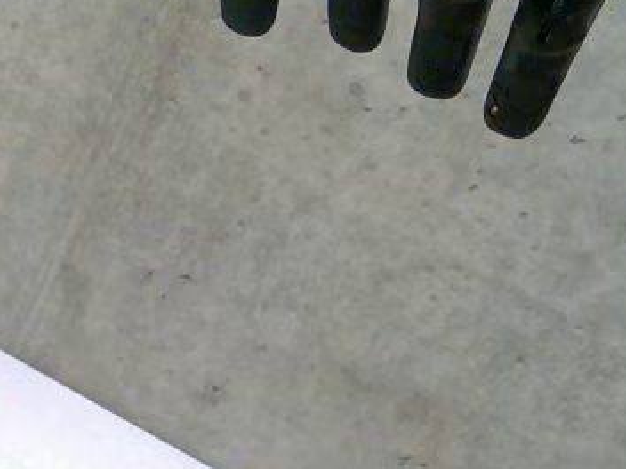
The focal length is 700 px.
Please report the distance between the lens and point (310,274). Use centimeters. Answer: 69.2
I want to know how far point (484,164) is from the camera. Use centimeters. Answer: 67.2
what depth is point (431,272) at
Use centimeters. Answer: 68.3
Compute the depth of point (383,414) in camera coordinates. Use centimeters. Answer: 69.7
Estimate depth: point (185,395). Use centimeters. Answer: 71.1
